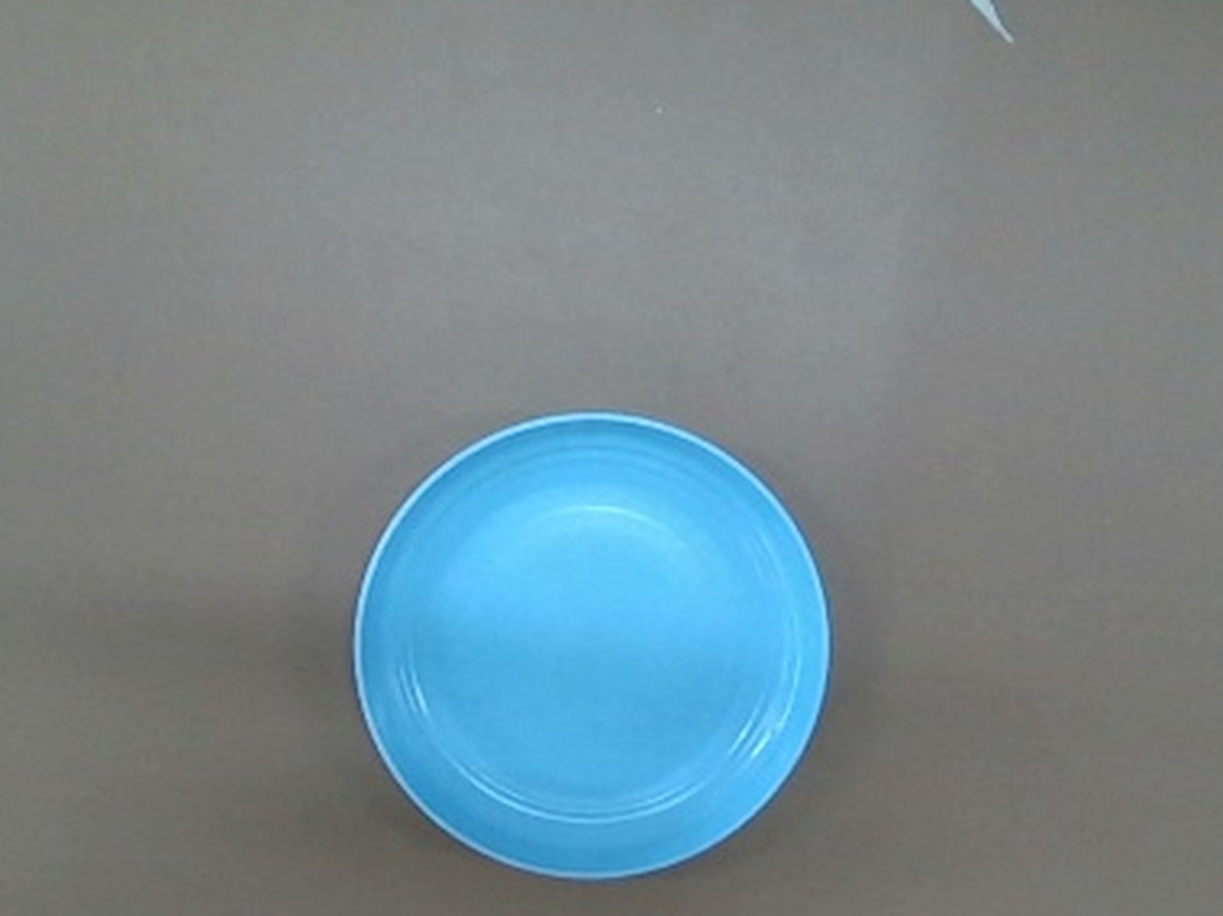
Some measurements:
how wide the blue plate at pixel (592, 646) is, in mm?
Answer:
195 mm
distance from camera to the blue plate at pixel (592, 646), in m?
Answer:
0.539 m
